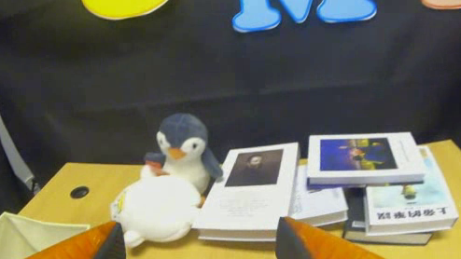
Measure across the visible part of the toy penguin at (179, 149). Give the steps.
Physical span ≈ 13.2 cm
Edge pixels: (157, 143), (217, 160)
Apparent span = √((217 − 157)² + (160 − 143)²) = 62 px
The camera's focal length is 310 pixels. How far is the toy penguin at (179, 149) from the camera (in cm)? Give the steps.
Depth = focal length × physical span / apparent span = 310 × 13.2 / 62 = 66.0 cm
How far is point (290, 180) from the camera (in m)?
0.532
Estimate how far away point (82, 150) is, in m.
0.966
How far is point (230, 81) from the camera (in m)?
0.771
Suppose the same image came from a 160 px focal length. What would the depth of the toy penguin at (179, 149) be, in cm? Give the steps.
Depth = focal length × physical span / apparent span = 160 × 13.2 / 62 = 34.1 cm
